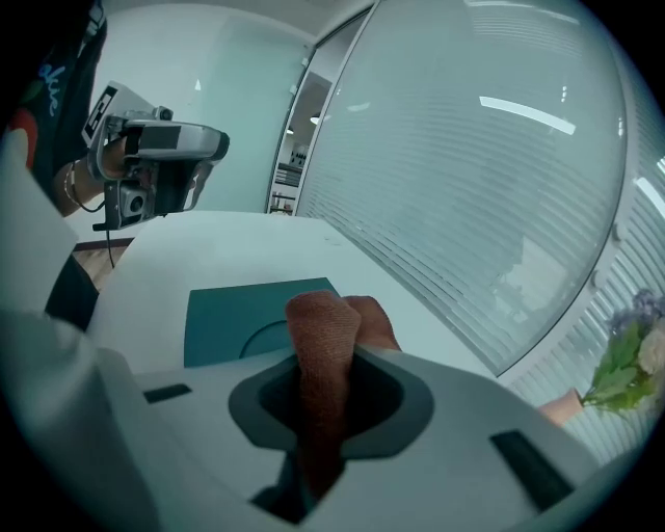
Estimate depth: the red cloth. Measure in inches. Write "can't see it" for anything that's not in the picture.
2.8 inches
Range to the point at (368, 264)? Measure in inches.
17.3 inches
